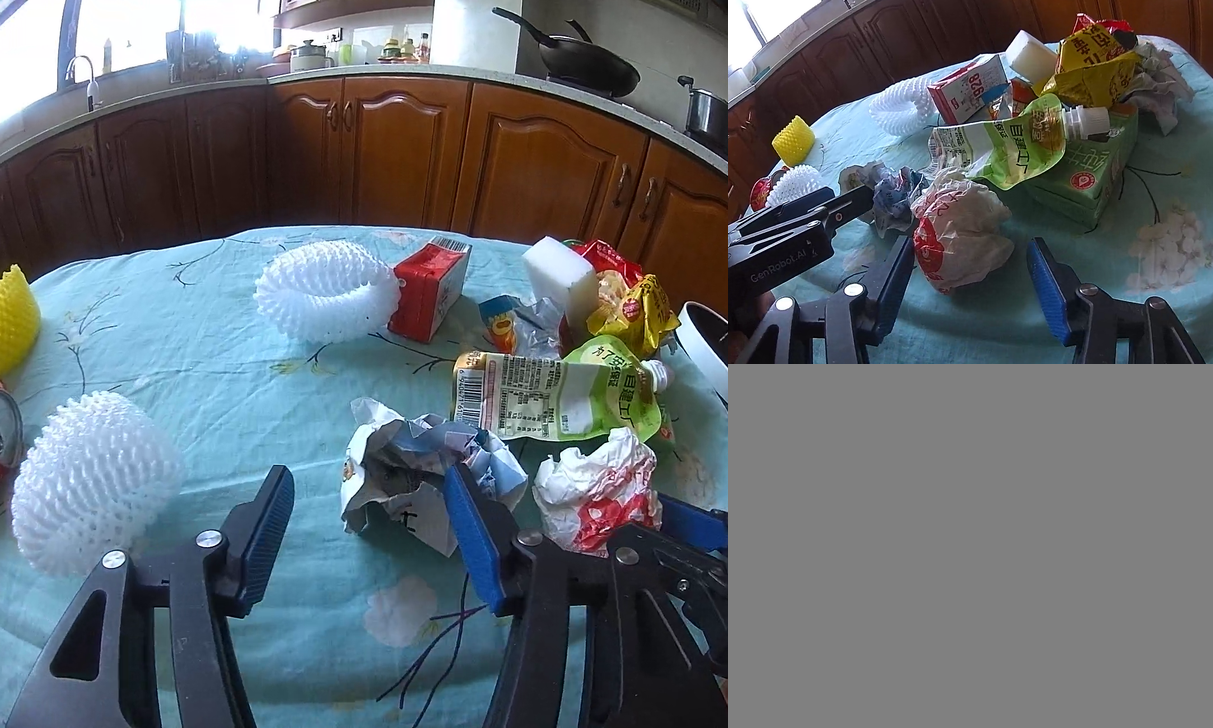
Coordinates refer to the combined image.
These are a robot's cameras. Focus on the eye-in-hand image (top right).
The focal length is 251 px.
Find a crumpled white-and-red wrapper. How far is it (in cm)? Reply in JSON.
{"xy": [959, 235], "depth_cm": 10.6}
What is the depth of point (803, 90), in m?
1.068
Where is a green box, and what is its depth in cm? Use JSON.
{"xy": [1085, 178], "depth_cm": 11.5}
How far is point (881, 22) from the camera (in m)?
1.074
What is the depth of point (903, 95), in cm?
25.9
